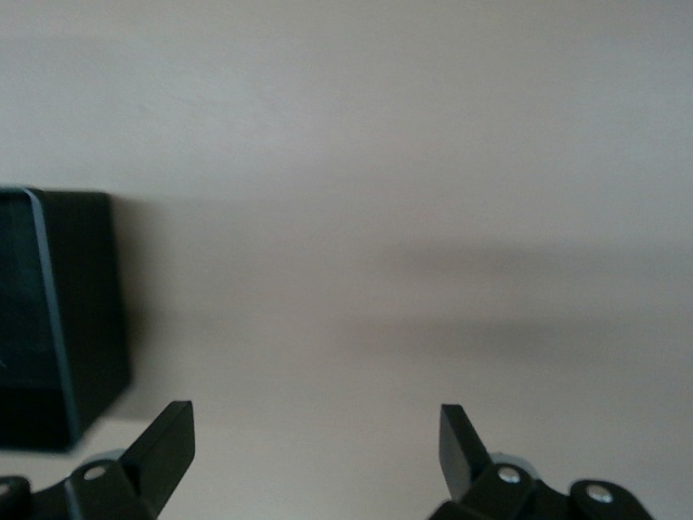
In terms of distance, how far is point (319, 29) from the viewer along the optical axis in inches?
14.75

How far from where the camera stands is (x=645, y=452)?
43.1 centimetres

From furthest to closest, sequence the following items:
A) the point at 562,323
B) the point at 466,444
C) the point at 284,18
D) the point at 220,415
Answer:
1. the point at 220,415
2. the point at 562,323
3. the point at 284,18
4. the point at 466,444

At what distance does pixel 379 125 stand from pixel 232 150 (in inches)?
5.64

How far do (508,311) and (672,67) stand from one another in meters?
0.253

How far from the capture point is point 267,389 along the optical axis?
17.82 inches

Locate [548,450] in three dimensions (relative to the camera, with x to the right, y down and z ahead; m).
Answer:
(0.211, 0.199, 0.439)

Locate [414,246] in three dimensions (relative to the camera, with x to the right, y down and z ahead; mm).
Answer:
(63, -15, 408)

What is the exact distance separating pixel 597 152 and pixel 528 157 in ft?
0.197

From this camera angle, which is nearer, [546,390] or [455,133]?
[455,133]

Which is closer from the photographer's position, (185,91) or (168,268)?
(185,91)

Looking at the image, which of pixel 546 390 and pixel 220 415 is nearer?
pixel 546 390

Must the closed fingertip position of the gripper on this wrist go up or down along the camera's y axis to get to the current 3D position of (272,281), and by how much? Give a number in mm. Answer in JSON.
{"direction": "up", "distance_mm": 40}

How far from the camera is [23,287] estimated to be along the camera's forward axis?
45.0 cm

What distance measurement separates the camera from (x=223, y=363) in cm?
45.1

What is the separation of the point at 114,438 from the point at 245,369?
0.188m

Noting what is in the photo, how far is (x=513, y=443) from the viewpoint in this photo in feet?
1.448

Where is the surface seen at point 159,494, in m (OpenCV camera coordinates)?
(-0.056, 0.069, 0.123)

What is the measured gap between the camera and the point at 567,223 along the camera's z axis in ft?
1.282

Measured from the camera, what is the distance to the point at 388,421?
44.8 centimetres

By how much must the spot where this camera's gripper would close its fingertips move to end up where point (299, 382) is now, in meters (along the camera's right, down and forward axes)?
(-0.043, 0.070, 0.284)

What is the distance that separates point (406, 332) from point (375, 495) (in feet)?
0.653

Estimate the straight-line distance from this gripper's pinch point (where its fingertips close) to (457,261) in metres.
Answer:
0.276

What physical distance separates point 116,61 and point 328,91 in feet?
0.678

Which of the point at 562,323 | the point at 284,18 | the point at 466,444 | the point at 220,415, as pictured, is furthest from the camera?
the point at 220,415

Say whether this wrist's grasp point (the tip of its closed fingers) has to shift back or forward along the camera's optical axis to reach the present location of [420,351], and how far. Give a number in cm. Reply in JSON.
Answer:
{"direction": "forward", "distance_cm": 26.6}

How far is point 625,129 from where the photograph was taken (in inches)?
14.55
